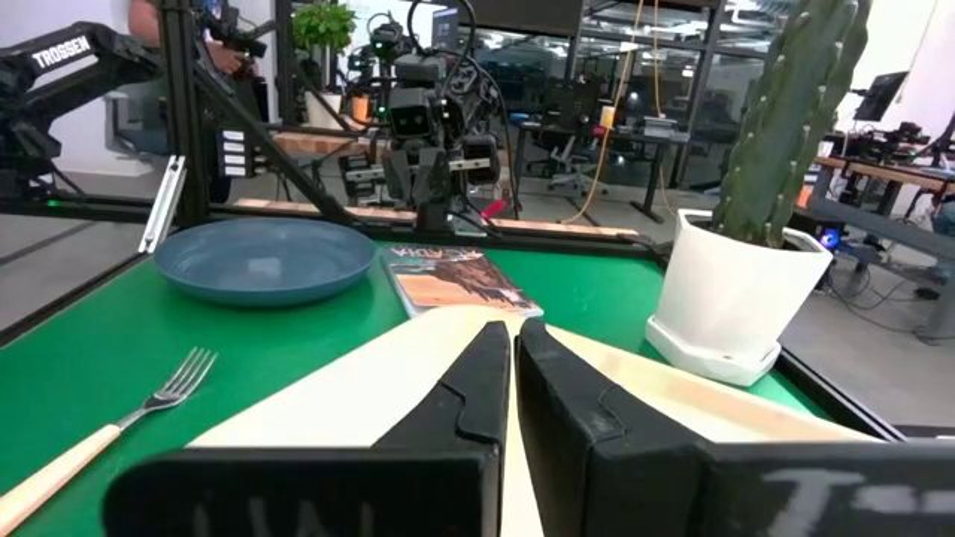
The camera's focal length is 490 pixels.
Q1. Q: in the end effector's frame, how should the end effector translate to align with the tan handle (m)?
A1. 0.257 m left and 0.156 m down

